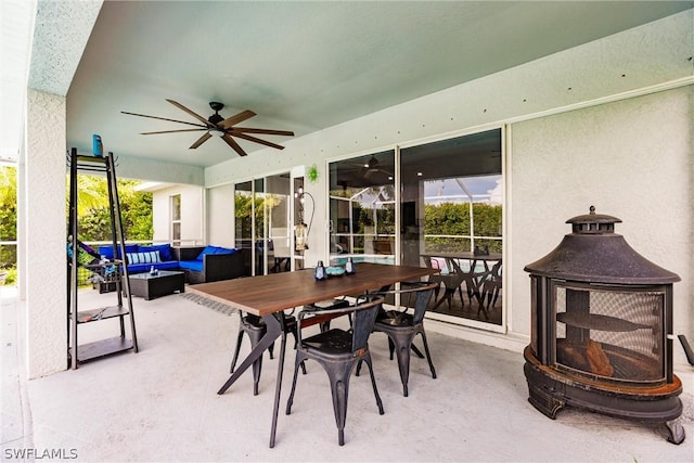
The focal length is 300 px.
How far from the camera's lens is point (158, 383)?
7.77ft

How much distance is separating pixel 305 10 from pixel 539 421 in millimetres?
3188

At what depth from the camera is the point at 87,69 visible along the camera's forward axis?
2.99m

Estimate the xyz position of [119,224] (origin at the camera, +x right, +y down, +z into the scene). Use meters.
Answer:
(-2.20, -0.06, 2.92)

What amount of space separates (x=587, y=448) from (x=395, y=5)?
3.02m

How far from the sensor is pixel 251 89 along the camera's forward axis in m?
3.46

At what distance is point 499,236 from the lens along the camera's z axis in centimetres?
318

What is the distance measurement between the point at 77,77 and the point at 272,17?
2379 millimetres

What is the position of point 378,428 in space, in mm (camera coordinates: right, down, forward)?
(193, 1191, 1821)

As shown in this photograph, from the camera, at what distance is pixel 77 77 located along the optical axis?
10.2 feet

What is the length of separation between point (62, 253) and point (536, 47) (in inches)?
178

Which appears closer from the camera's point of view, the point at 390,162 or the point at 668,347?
the point at 668,347

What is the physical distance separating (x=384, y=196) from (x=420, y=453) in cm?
313

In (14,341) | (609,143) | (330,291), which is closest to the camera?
(330,291)

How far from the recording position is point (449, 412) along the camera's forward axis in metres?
1.99

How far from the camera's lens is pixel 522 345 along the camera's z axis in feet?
9.62

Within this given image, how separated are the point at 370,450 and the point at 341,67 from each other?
3.14 metres

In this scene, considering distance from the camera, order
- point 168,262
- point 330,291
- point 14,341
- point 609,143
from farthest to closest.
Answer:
point 168,262 → point 14,341 → point 609,143 → point 330,291

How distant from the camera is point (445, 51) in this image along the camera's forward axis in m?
2.73

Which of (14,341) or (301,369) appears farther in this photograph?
(14,341)

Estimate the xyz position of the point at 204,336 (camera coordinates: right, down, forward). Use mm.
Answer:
(-1591, 1174, 3369)

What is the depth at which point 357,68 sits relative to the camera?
3027 millimetres

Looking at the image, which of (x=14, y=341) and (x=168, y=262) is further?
(x=168, y=262)
